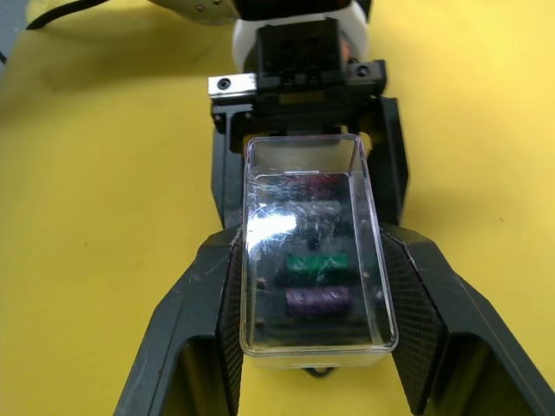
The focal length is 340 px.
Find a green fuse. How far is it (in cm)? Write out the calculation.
Position in the image: (336, 262)
Edges: (286, 265), (348, 261)
Size in the image = √((348 - 286)² + (265 - 261)²) = 62 px
Real size ≈ 1.6 cm
Distance from the camera = focal length · real size / size in the image = 340 · 1.6 / 62 = 8.8 cm
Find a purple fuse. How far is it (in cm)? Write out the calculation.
Position in the image: (328, 299)
Edges: (286, 303), (350, 299)
Size in the image = √((350 - 286)² + (303 - 299)²) = 64 px
Real size ≈ 1.5 cm
Distance from the camera = focal length · real size / size in the image = 340 · 1.5 / 64 = 8.0 cm
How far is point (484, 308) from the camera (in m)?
0.062
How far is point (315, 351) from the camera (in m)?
0.076
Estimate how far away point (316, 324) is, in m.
0.079
